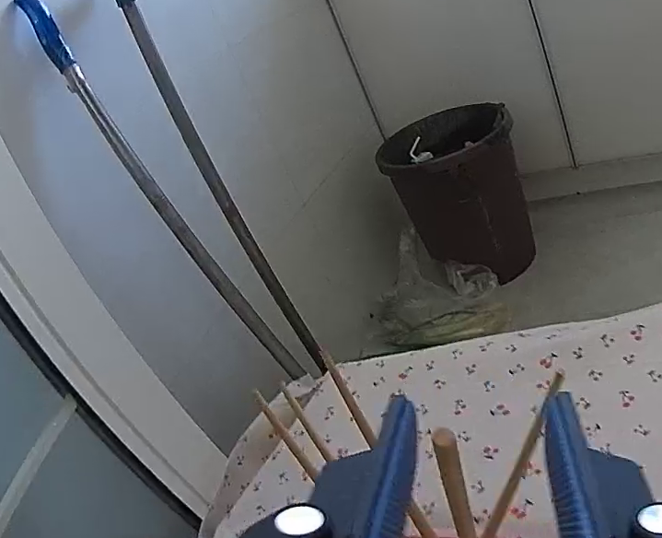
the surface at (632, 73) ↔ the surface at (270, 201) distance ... 725 millimeters.
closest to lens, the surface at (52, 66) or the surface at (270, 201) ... The surface at (52, 66).
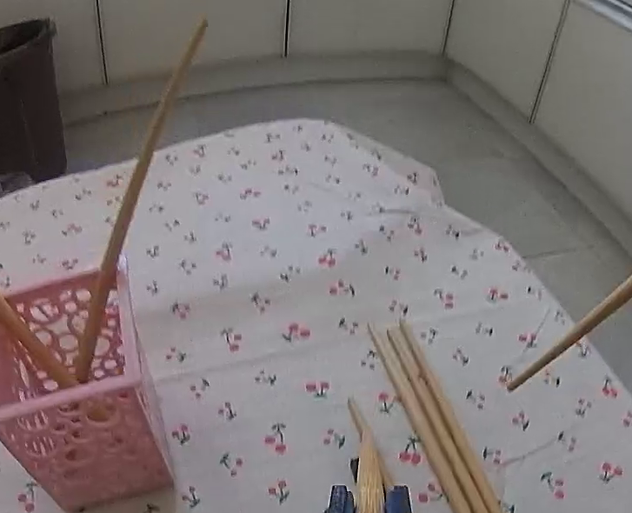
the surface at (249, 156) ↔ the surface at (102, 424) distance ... 336 millimeters.
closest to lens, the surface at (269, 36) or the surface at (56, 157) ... The surface at (56, 157).
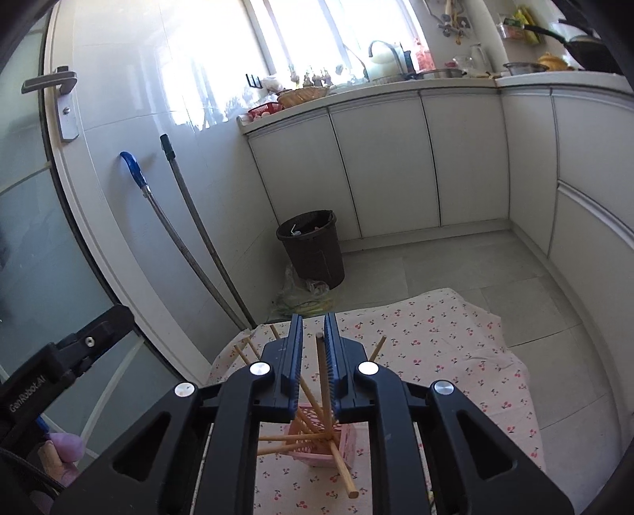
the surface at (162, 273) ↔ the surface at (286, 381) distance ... 614 millimeters.
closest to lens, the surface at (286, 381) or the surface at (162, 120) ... The surface at (286, 381).
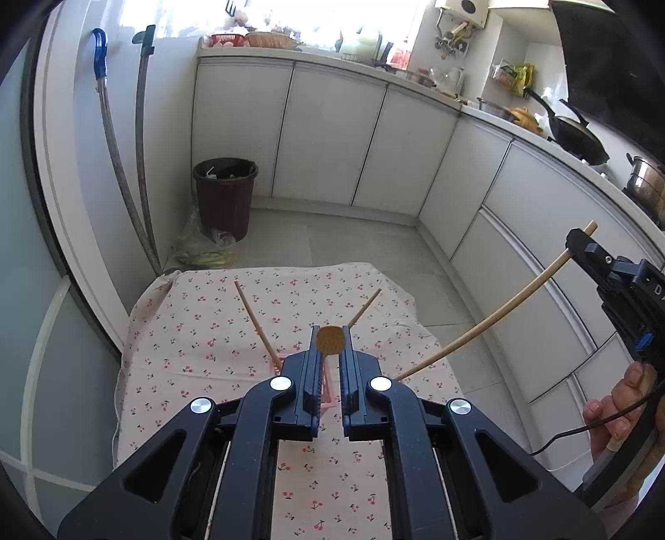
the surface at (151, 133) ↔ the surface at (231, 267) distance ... 569 millimeters.
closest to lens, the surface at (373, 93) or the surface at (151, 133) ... The surface at (151, 133).
